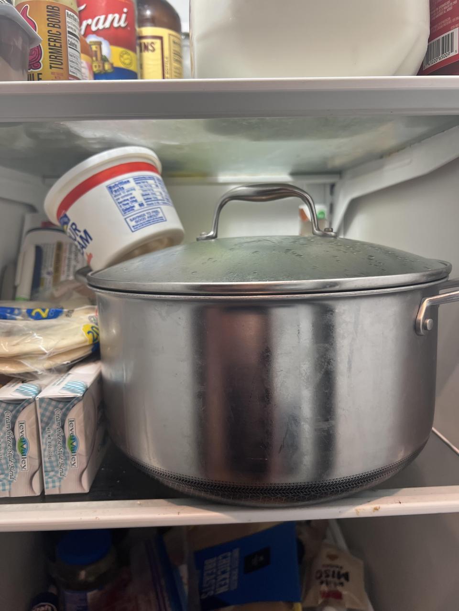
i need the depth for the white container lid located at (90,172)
roughly 479 millimetres

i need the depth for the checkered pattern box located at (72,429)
roughly 385 millimetres

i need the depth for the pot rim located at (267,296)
roughly 317 millimetres

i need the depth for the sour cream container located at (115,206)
roughly 480 millimetres

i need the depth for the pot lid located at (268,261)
roughly 348 millimetres

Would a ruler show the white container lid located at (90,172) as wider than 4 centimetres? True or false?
true

